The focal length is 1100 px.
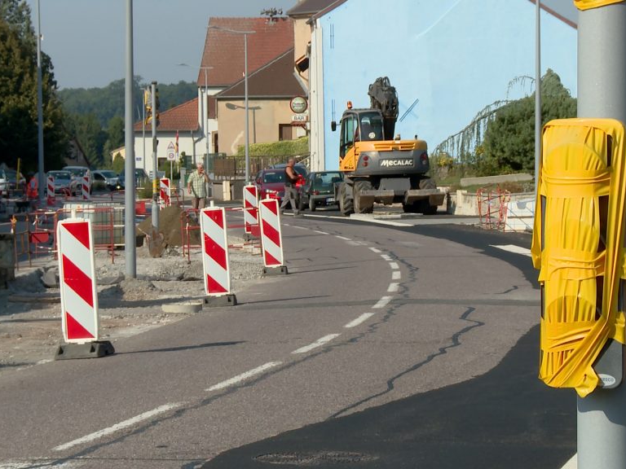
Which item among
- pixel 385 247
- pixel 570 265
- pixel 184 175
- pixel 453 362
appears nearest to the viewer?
pixel 570 265

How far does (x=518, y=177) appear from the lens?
4615cm

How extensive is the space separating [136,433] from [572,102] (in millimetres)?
42544

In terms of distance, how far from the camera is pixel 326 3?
78634mm

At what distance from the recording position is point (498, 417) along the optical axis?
7308mm

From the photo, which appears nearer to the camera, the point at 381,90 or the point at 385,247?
the point at 385,247

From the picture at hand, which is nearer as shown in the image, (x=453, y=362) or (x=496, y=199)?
(x=453, y=362)

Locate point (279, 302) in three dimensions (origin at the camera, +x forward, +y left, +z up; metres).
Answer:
(14.86, 0.45, -0.92)

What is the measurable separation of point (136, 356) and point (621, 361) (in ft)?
25.1

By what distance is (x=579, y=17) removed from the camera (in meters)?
3.31

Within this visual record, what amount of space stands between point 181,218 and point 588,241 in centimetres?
2236

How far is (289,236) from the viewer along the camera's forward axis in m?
30.0

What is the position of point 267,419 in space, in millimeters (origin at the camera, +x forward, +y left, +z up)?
(7388, 303, -1242)

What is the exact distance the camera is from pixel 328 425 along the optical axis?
718 cm

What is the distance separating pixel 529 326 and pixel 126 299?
6.41 metres

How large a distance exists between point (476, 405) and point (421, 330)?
390 centimetres

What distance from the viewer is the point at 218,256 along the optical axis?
14296mm

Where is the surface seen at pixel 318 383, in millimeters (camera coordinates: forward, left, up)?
(8667, -42, -1177)

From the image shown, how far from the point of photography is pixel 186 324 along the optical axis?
1284 centimetres

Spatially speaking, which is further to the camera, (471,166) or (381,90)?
(471,166)

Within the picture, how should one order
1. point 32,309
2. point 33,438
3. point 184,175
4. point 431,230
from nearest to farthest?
point 33,438 → point 32,309 → point 431,230 → point 184,175

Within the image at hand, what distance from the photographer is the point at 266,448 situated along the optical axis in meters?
6.55

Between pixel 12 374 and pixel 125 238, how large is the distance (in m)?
8.62
